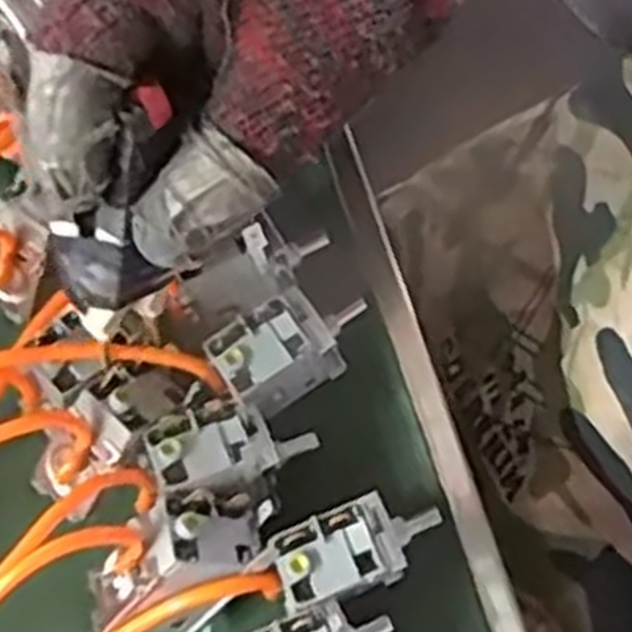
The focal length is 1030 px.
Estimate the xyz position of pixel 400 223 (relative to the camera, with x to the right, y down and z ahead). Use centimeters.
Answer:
(4.3, -4.7, 51.3)

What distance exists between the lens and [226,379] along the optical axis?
0.339 metres

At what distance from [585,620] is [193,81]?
272 millimetres

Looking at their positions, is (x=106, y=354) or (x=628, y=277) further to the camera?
(x=628, y=277)

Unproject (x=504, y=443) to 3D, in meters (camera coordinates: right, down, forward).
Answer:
(0.081, 0.055, 0.439)

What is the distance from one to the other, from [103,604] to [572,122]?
294 millimetres

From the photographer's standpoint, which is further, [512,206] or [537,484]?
[512,206]

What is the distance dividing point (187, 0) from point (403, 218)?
25.2cm

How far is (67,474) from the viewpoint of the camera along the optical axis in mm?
336

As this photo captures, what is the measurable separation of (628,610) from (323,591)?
16.6cm

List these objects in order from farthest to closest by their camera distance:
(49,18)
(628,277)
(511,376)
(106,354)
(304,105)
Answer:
(511,376), (628,277), (106,354), (304,105), (49,18)

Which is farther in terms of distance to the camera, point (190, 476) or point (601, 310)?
point (601, 310)

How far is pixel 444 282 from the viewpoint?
48.2cm

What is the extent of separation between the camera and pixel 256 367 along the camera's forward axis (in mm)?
336

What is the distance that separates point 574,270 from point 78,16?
0.252m

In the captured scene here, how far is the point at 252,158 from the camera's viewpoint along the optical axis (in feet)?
0.949

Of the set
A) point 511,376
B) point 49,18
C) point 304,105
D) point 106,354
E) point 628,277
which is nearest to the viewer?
point 49,18

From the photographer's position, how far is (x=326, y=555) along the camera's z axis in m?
0.316

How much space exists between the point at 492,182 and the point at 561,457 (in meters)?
0.142

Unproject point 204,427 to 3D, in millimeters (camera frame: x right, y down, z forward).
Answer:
(-34, 34, 329)

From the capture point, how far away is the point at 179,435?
0.326 m

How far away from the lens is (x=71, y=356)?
333 millimetres

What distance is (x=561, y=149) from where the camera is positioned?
1.523 feet
